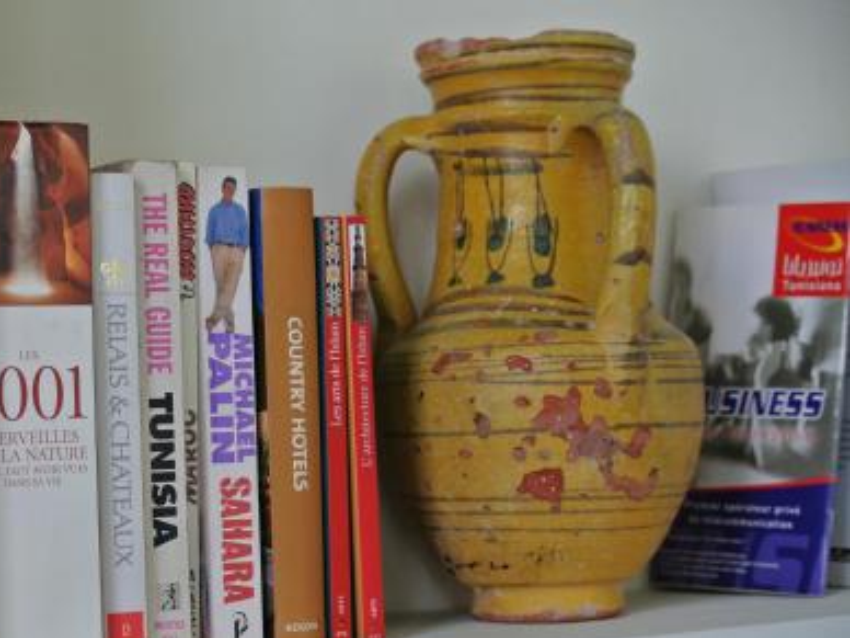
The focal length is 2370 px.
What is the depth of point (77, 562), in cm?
89.2
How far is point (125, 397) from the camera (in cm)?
91.0
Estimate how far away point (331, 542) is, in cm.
95.1
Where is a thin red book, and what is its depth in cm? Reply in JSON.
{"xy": [362, 443], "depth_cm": 95.6}
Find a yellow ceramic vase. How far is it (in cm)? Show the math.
Pixel: (533, 329)
Opposite edges: (511, 40), (555, 619)
Size in pixels = √((555 - 511)² + (619 - 40)²) = 581 px
Physical size ≈ 24.5 cm
Depth = focal length · physical size / size in pixels = 2370 · 24.5 / 581 = 99.9 cm
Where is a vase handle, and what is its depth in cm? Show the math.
Pixel: (627, 224)
Opposite edges: (627, 110), (627, 338)
Size in pixels = 338 - 110 = 228 px
Physical size ≈ 9.6 cm
Depth = focal length · physical size / size in pixels = 2370 · 9.6 / 228 = 99.8 cm
